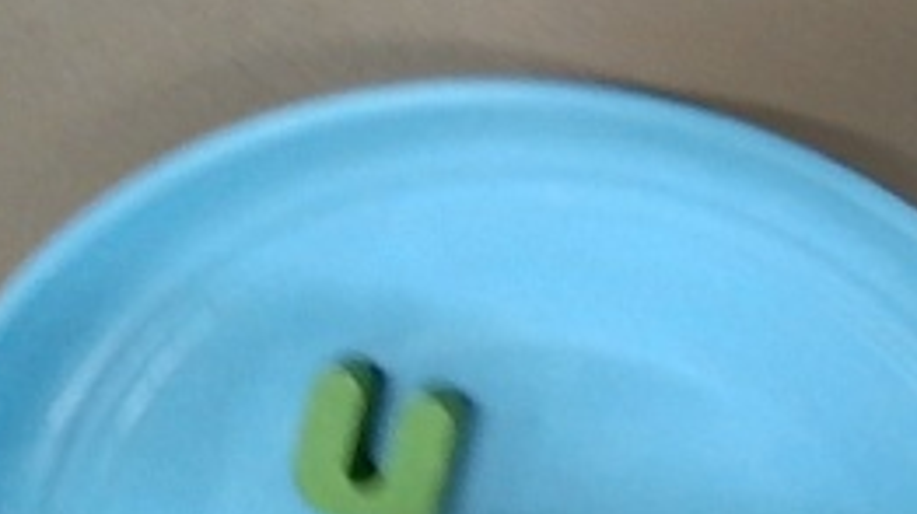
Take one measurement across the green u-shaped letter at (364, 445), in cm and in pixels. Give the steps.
Physical size ~ 2.4 cm
Edges: (301, 426), (452, 471)
Apparent size = sqrt((452 - 301)**2 + (471 - 426)**2) = 158 px
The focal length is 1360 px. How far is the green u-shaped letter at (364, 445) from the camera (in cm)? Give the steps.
Depth = focal length * physical size / apparent size = 1360 * 2.4 / 158 = 20.7 cm
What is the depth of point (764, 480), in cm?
20.3
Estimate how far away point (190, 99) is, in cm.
20.6
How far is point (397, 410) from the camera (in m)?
0.207
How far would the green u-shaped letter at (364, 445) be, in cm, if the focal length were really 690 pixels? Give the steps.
Depth = focal length * physical size / apparent size = 690 * 2.4 / 158 = 10.5 cm
